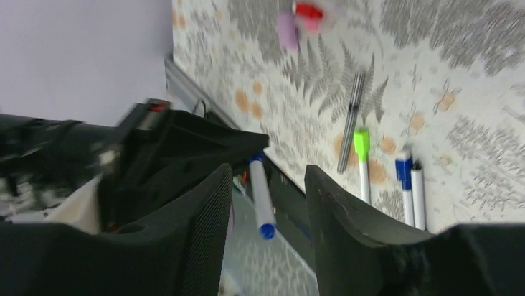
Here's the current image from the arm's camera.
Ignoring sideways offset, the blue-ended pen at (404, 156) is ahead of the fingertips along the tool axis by 3.8in.
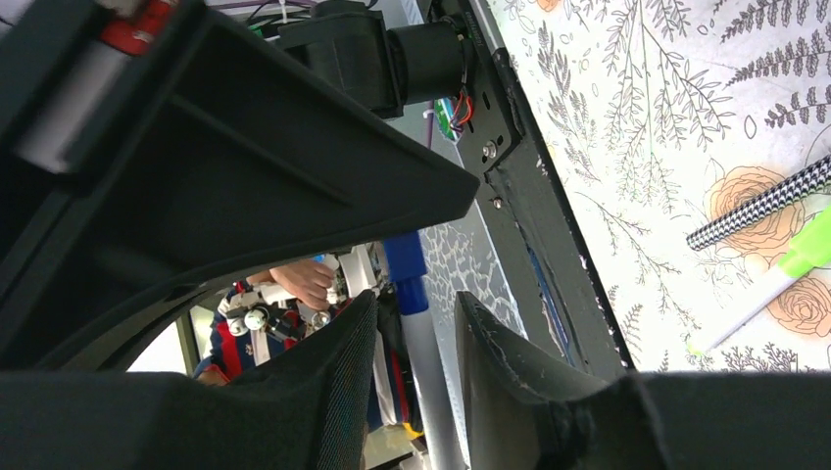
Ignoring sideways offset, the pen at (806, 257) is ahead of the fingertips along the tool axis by 0.5in.
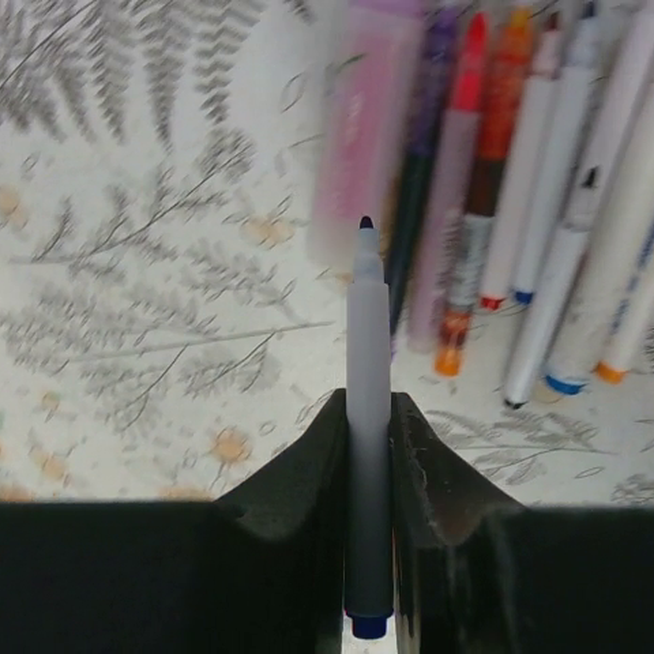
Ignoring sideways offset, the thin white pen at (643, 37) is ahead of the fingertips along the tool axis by 3.0in.
